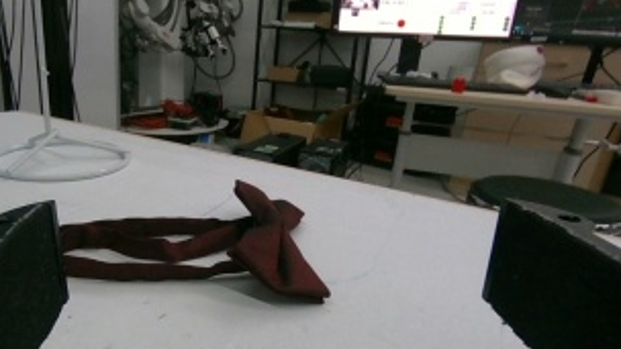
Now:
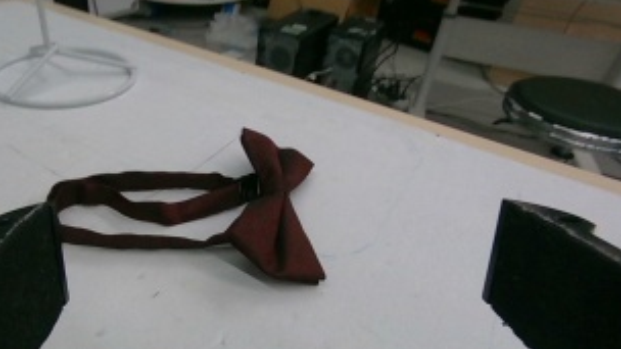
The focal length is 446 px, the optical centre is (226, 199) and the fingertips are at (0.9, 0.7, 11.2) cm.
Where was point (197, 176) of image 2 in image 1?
[195, 221]
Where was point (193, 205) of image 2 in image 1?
[194, 243]
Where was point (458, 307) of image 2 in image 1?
[463, 317]
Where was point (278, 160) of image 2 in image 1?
[272, 204]
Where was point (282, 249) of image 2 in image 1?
[285, 269]
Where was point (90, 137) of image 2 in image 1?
[89, 200]
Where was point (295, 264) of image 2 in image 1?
[300, 279]
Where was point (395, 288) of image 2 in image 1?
[399, 304]
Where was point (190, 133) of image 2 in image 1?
[185, 196]
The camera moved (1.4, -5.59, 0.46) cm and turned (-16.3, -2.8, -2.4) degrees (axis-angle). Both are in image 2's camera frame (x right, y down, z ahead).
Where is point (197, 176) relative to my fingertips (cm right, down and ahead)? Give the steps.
Match in image 1: (195, 221)
Lens distortion: small
Without the rotation = (195, 221) rotated by (16.3, 2.8, 2.4) degrees = (218, 91)
Parallax in y = 91 - 176 = -85 px
Pixels from centre = 91 - 199 = -108 px
Depth = (focal length · move down - pixels from centre · move ahead) / parallax = (446 · (-5.59) - (-108) · 0.46) / (-85) = (-2493.14 - (-49.68)) / (-85) = -2443.46 / (-85) = 28.7 cm
Right of the camera = (x - centre x) · depth / focal length = (197 - 226) · 28.7 / 446 = -1.9 cm
Down from the camera = (y - centre y) · depth / focal length = (176 - 199) · 28.7 / 446 = -1.5 cm
From the fingertips = (right, down, depth) - fingertips = (-1.9, -1.5, 28.7) - (0.9, 0.7, 11.2) = (-2.8, -2.2, 17.5) cm
Between the fingers? no
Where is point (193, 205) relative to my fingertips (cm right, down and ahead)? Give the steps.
Match in image 1: (194, 243)
Lens distortion: small
Without the rotation = (194, 243) rotated by (16.3, 2.8, 2.4) degrees = (217, 114)
Parallax in y = 114 - 205 = -91 px
Pixels from centre = 114 - 199 = -85 px
Depth = (focal length · move down - pixels from centre · move ahead) / parallax = (446 · (-5.59) - (-85) · 0.46) / (-91) = (-2493.14 - (-39.1)) / (-91) = -2454.04 / (-91) = 27.0 cm
Right of the camera = (x - centre x) · depth / focal length = (193 - 226) · 27.0 / 446 = -2.0 cm
Down from the camera = (y - centre y) · depth / focal length = (205 - 199) · 27.0 / 446 = 0.4 cm
From the fingertips = (right, down, depth) - fingertips = (-2.0, 0.4, 27.0) - (0.9, 0.7, 11.2) = (-2.9, -0.3, 15.8) cm
Between the fingers? no
